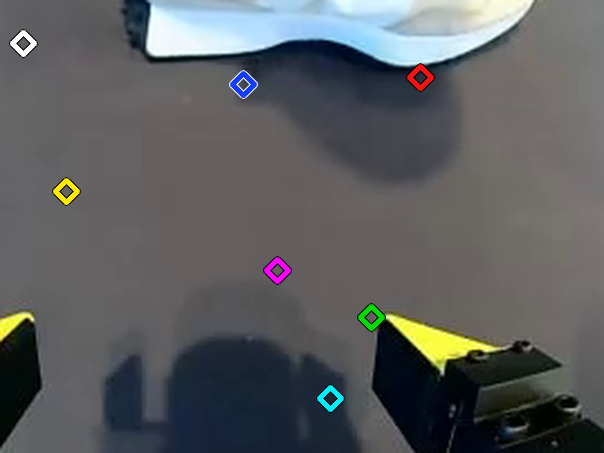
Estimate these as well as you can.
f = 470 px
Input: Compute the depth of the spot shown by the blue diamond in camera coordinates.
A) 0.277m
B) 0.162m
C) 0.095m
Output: A
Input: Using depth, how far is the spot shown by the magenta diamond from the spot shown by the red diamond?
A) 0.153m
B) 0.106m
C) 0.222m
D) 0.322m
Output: A
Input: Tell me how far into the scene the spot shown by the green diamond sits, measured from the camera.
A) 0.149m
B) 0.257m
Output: B
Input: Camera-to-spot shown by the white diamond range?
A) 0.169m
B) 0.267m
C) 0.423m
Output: B
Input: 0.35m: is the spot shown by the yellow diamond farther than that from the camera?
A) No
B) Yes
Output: A
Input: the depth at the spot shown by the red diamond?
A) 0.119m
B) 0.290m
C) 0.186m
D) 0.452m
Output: B
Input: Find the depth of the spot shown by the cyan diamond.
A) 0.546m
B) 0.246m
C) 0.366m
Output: B
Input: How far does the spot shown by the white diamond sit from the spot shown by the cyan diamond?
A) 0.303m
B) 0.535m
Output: A
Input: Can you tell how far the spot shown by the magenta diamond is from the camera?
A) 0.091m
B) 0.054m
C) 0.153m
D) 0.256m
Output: D
